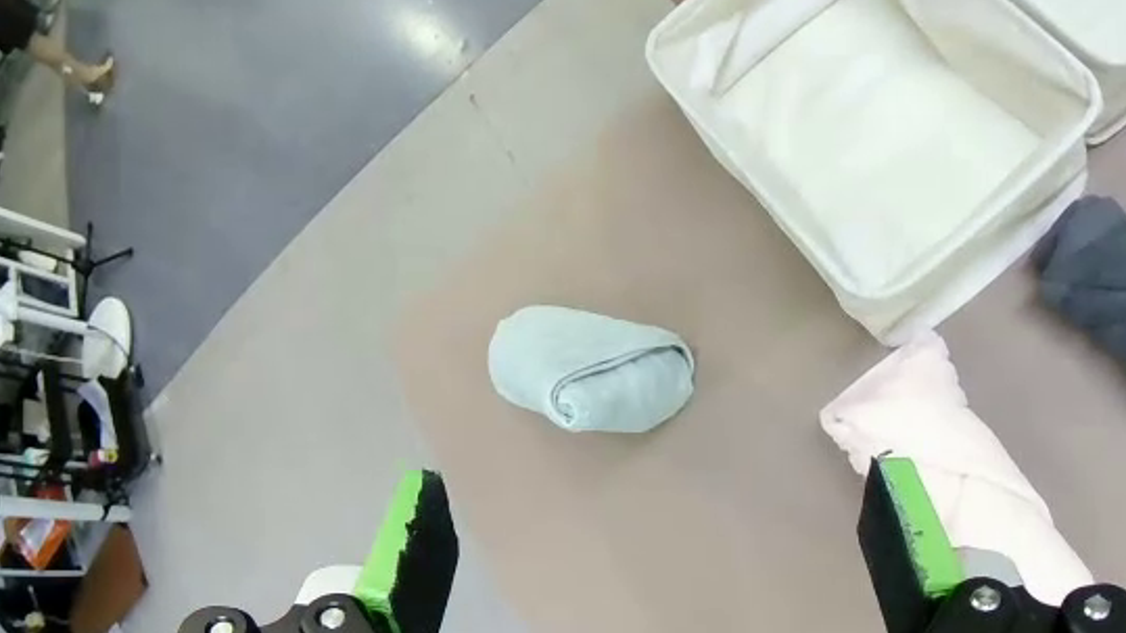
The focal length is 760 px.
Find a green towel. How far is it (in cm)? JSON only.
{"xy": [594, 370], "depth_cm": 52.9}
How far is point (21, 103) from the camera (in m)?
3.812
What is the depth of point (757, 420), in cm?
58.3
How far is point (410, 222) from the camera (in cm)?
193.0
